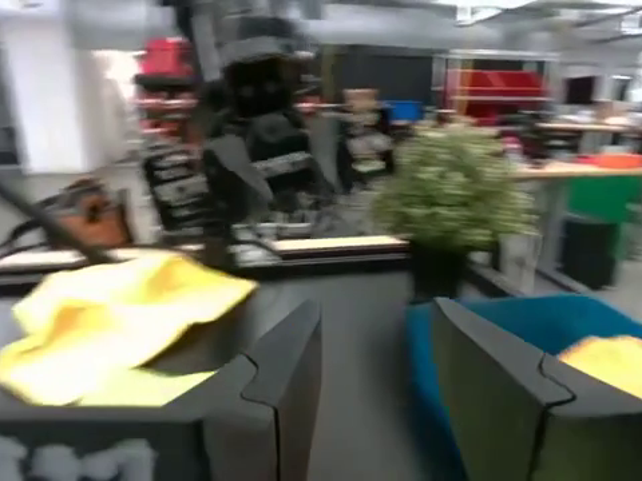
What's farther from the viewpoint: the spot at pixel (x=54, y=234) or the spot at pixel (x=419, y=418)?
=> spot at pixel (x=54, y=234)
What's farther from the viewpoint: the spot at pixel (x=177, y=350) or the spot at pixel (x=520, y=416)?
=> spot at pixel (x=177, y=350)
What's farther from the viewpoint: the spot at pixel (x=579, y=381) or the spot at pixel (x=421, y=230)?
=> spot at pixel (x=421, y=230)
For this image, determine the depth of the spot at pixel (x=302, y=346). I need it in mm.
=> 77
Please estimate how far the spot at pixel (x=302, y=346) lies from the spot at pixel (x=54, y=234). I need it in mm.
=> 616
